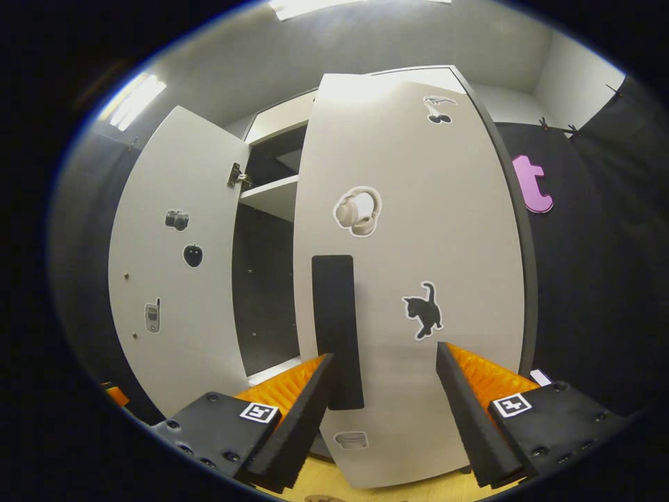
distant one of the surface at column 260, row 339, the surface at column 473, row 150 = the surface at column 260, row 339
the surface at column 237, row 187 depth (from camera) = 45 cm
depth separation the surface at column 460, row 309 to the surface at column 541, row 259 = 35 cm
